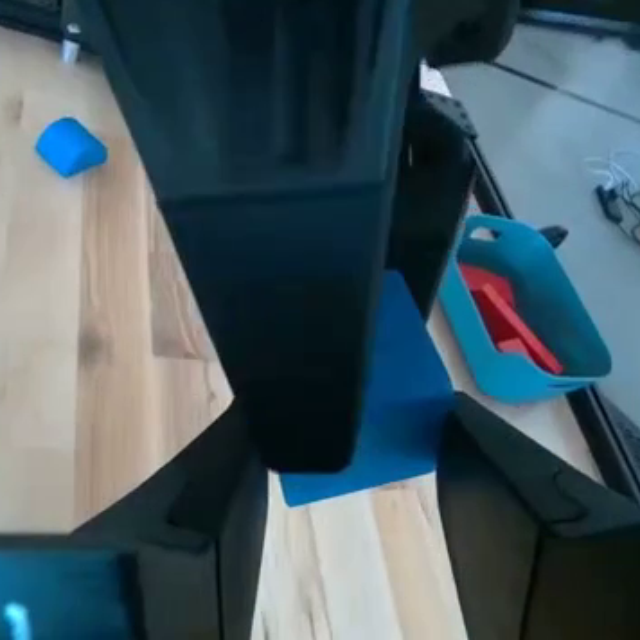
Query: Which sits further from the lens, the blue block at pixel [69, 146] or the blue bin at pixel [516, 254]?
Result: blue bin
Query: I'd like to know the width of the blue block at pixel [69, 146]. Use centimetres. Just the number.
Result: 3.7
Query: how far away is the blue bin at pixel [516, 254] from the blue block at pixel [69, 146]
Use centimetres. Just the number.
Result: 40.3
